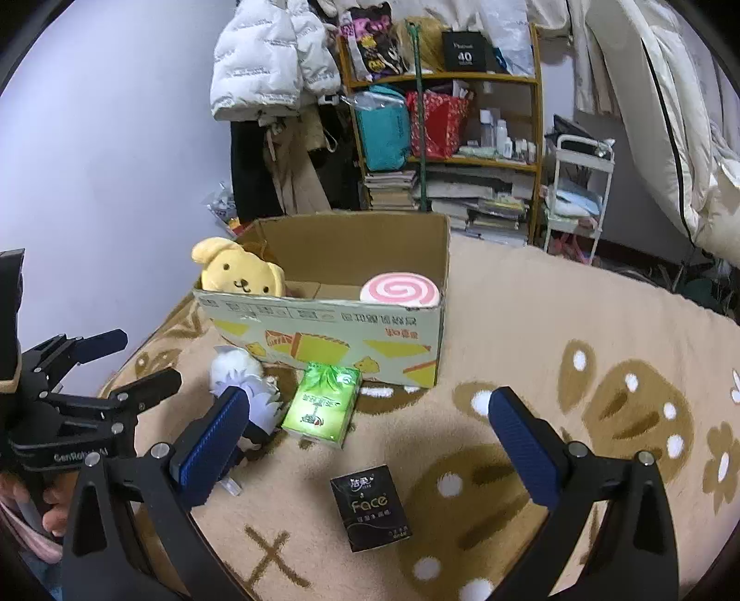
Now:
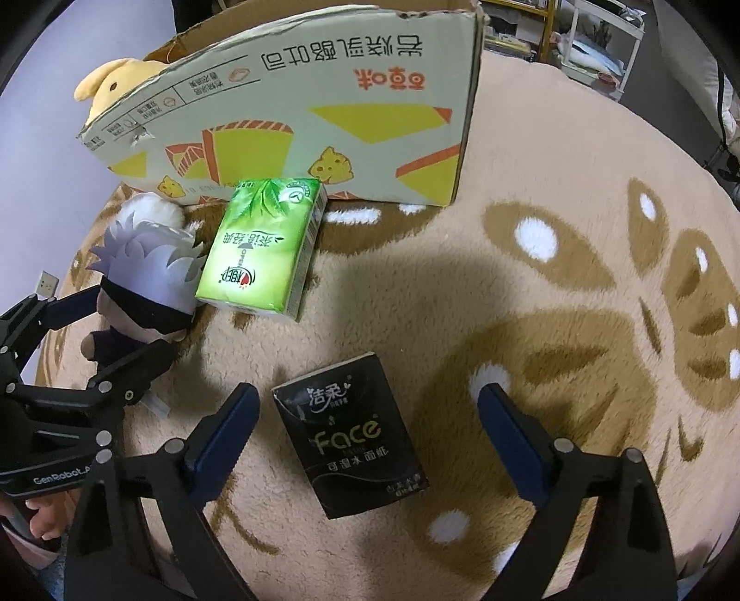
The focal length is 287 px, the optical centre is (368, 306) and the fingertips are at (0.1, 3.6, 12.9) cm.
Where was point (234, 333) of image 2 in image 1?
[299, 451]
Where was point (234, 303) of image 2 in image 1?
[308, 434]
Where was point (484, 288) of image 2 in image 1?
[449, 434]
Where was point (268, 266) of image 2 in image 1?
[330, 417]
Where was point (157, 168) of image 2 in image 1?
[253, 336]
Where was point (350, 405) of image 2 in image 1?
[372, 488]
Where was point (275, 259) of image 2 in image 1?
[334, 414]
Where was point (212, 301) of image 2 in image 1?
[292, 430]
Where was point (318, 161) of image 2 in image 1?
[360, 361]
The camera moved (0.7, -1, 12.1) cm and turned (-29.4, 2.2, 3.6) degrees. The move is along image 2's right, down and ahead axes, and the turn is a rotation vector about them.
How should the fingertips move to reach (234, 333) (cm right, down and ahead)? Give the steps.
Match in image 1: (299, 451)
Lens distortion: noticeable, but triangulation still works here
With the camera's turn undone = (299, 451) rotated by (29.4, -2.2, -3.6) degrees = (299, 297)
Disparity in x = 299 - 234 = 65 px
Pixels from centre = 299 - 368 = -69 px
Depth = (focal length * move right - pixels from centre * move ahead) / disparity = (287 * 0.7 - (-69) * 12.1) / 65 = (200.9 - (-834.9)) / 65 = 1035.8 / 65 = 15.9 cm
Right of the camera: about -8.1 cm
Down from the camera: about 1.6 cm
Offset = (right, down, depth) - fingertips = (-8.1, 1.6, 15.9) - (0.1, 3.6, 12.9) = (-8.2, -2.0, 3.0) cm
Would the fingertips close on that exact spot? no
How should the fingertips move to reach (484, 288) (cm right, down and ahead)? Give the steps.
Match in image 1: (449, 434)
Lens distortion: too large to triangulate
Estimated depth: about 13.5 cm
Right of the camera: about 5.8 cm
Down from the camera: about -0.9 cm
Offset = (right, down, depth) - fingertips = (5.8, -0.9, 13.5) - (0.1, 3.6, 12.9) = (5.7, -4.5, 0.6) cm
Would the fingertips close on that exact spot? no
